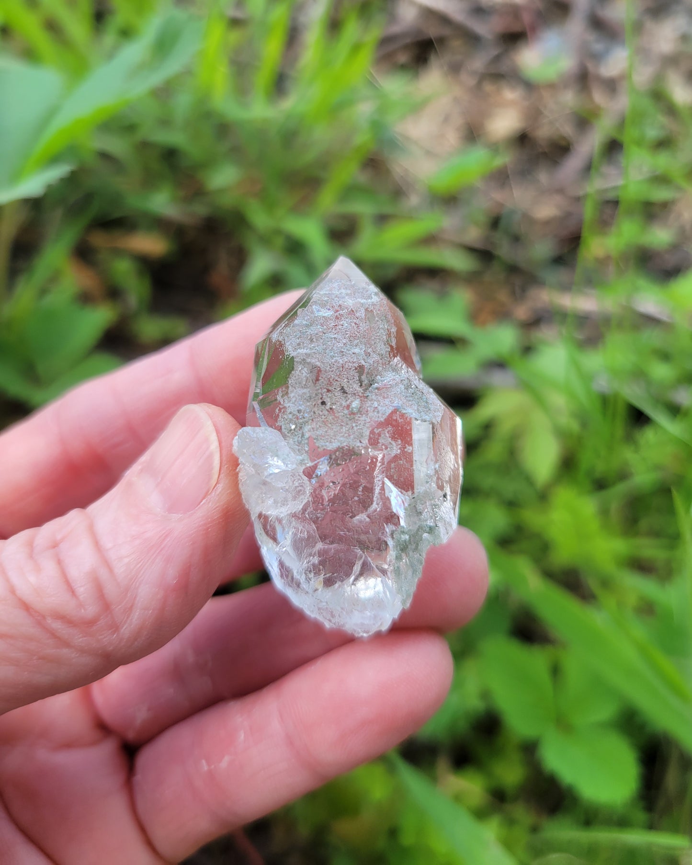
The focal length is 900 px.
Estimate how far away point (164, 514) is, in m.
0.20
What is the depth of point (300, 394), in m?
0.21
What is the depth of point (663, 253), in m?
0.41
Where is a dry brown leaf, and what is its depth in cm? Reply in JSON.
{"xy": [130, 242], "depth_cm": 37.6}
